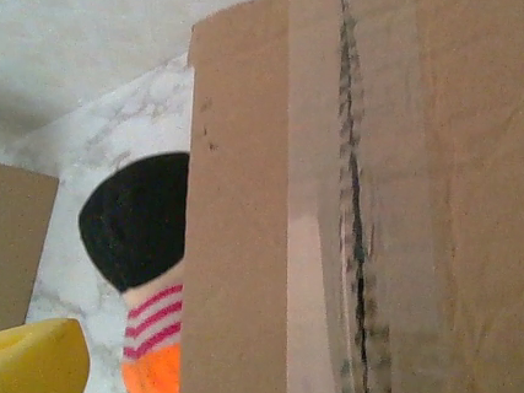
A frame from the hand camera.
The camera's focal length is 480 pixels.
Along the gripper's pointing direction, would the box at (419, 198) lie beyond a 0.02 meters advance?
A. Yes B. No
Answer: A
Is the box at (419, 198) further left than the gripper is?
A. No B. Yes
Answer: A
